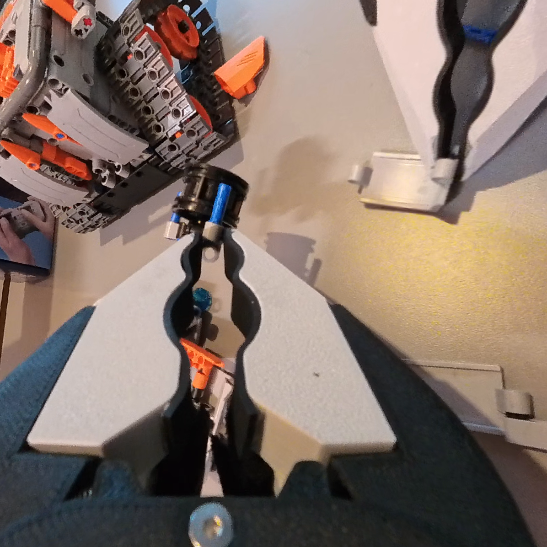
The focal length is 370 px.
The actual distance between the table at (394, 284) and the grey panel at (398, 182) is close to 1.8 in.
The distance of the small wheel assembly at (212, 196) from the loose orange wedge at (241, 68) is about 5.0 in.
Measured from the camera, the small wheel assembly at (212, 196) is 5.9 in away.
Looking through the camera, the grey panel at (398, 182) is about 7.0 in away.
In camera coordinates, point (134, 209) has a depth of 11.2 in.
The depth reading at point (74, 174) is 9.2 in.
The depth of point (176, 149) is 8.6 in.
